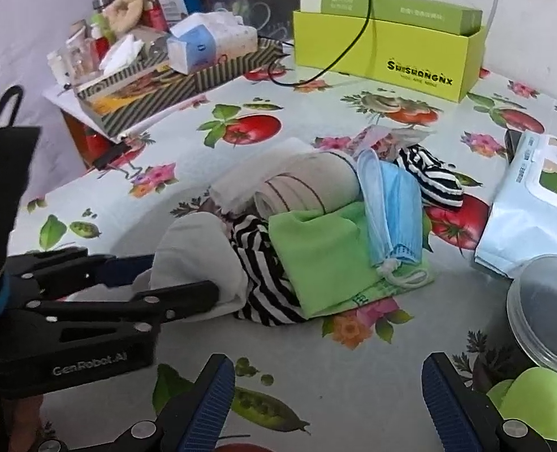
**Check if the surface at (452, 369) is closer to camera than the white cloth at (200, 252). Return a boolean.**
true

**Guess how far the surface at (512, 260) is from the lens. Report lengths in millimeters. Just the number.**
178

**Range to the surface at (414, 418), in millimeters? Just the number.**
153

**How far does the camera sit from the surface at (92, 80), in millimeters? Just the number.**
601

**Let me know the depth of the surface at (539, 290). Report lengths in millimeters. Just the number.**
136

**How far into the scene is the surface at (131, 391), counting from the camera, in millimeters? Just the number.**
185

